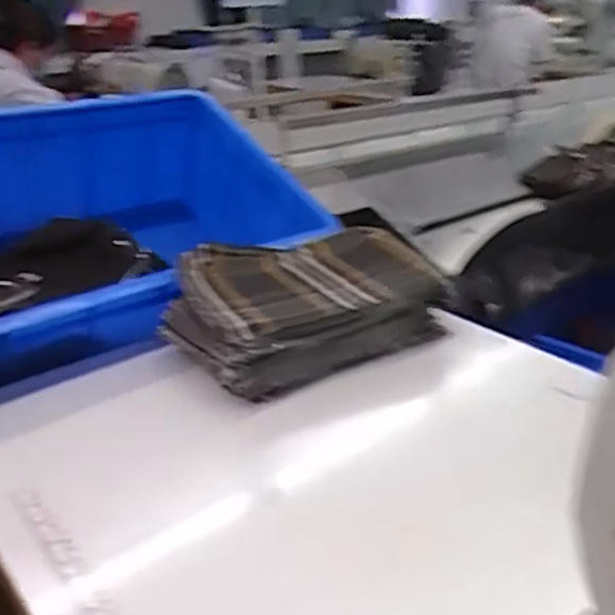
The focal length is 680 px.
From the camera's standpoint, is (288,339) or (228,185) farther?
(228,185)

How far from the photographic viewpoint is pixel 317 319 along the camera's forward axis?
66.3 centimetres

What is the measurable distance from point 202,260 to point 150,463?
223 mm

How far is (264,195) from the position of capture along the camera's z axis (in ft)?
3.399

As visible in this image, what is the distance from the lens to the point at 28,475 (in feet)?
2.007

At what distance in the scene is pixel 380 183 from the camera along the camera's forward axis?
4.531 feet

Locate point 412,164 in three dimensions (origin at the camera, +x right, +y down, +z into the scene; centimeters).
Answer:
(22.1, -30.2, 142.6)

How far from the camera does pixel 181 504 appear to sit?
63.3 cm

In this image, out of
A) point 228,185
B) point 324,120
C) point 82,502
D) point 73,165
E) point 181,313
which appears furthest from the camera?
point 324,120

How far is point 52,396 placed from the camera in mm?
659

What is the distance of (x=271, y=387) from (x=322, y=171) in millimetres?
773

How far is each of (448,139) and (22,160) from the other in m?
0.986

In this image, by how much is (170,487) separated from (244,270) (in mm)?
249

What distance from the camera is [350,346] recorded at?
0.693 metres

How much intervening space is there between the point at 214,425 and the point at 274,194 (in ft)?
1.623

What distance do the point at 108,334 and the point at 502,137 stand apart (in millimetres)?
1278

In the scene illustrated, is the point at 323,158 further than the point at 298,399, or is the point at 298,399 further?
the point at 323,158

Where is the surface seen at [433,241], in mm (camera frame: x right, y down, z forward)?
(243, -127, 1303)

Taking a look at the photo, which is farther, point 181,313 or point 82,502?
point 181,313

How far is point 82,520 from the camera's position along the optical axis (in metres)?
0.621

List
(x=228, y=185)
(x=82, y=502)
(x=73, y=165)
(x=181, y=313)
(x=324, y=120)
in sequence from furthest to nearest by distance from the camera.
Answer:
1. (x=324, y=120)
2. (x=228, y=185)
3. (x=73, y=165)
4. (x=181, y=313)
5. (x=82, y=502)

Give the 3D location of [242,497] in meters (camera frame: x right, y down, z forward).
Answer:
(-0.061, 0.177, 0.631)

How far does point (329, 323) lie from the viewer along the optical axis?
66.5cm
